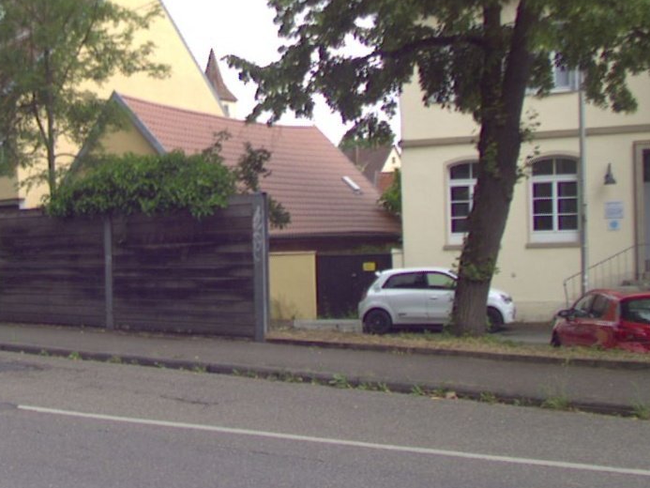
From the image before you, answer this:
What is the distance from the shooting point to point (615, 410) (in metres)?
8.94

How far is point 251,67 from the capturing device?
49.9 ft

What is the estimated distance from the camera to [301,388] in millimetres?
10284

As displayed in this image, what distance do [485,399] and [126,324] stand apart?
7.00 metres

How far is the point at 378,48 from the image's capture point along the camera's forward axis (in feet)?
59.0

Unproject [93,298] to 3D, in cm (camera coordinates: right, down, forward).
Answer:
(-382, 90, 1522)

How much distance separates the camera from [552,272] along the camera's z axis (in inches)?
1007

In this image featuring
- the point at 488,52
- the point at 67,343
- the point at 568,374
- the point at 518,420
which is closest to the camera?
the point at 518,420

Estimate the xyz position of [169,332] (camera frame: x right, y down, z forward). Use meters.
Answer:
(-2.37, 1.32, 14.30)

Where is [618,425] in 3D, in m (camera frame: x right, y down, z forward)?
(2.32, 1.45, 8.48)

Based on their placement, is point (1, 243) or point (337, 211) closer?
point (1, 243)

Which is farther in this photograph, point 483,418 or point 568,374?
point 568,374

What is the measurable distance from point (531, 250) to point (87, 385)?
17.0 meters

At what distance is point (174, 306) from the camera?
46.8 feet

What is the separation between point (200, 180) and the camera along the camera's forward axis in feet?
44.9

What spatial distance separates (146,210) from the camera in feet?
46.3

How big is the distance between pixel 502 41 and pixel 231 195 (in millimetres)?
4784

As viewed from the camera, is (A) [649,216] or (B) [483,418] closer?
(B) [483,418]

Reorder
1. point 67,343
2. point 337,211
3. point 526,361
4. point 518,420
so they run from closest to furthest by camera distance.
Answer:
point 518,420
point 526,361
point 67,343
point 337,211

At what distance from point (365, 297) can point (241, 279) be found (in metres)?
10.5

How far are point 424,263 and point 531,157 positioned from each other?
1196 cm

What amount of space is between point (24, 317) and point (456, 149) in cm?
1346

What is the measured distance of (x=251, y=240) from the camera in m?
13.4
